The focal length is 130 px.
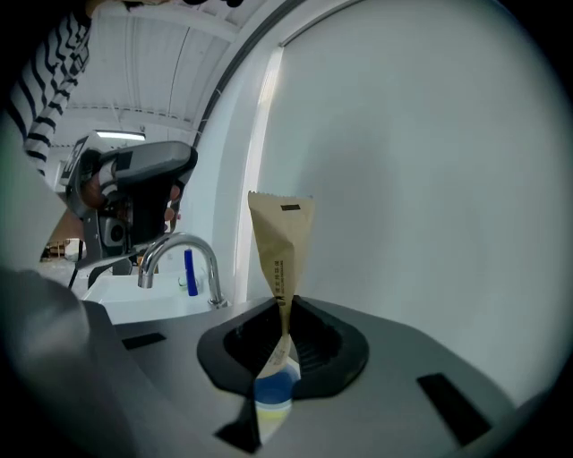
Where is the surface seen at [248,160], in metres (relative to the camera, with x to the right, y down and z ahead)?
(-0.177, -0.307, 0.556)

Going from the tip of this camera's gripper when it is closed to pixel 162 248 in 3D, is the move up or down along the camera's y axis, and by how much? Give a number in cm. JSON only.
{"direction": "up", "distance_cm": 2.4}

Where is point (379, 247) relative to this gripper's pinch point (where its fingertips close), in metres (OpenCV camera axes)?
(0.178, -0.019, 0.119)

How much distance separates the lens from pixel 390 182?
0.213 metres

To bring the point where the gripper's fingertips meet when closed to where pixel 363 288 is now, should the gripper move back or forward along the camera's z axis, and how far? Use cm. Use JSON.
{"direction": "forward", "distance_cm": 13.2}

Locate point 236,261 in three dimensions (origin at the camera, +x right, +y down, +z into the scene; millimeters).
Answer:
(-223, 142, 559)

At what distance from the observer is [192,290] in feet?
1.430

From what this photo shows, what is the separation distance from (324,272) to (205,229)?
0.548 m

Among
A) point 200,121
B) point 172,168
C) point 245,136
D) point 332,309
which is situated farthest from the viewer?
point 200,121

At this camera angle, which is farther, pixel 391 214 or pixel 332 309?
pixel 391 214

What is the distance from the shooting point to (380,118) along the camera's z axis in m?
0.216

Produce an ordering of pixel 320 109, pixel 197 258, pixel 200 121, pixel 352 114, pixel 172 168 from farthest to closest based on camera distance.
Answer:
pixel 200 121, pixel 197 258, pixel 320 109, pixel 352 114, pixel 172 168

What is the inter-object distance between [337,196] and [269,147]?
387mm

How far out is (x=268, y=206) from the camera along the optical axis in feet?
0.296

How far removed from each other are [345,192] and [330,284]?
0.211 m

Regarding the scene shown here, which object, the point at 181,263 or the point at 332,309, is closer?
the point at 332,309

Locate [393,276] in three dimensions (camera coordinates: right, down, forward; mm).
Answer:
(192, 87, 203)

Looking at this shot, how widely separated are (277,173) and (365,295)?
0.445 metres

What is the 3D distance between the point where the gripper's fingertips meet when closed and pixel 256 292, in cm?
46.2

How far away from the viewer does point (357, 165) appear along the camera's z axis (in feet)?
0.852

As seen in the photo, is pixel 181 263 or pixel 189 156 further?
pixel 181 263

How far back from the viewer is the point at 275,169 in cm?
46.8

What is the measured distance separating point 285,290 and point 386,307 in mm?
245

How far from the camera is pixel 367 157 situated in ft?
0.799

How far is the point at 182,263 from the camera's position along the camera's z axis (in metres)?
1.107

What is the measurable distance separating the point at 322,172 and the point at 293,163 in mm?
123

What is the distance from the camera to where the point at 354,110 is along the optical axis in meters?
0.258
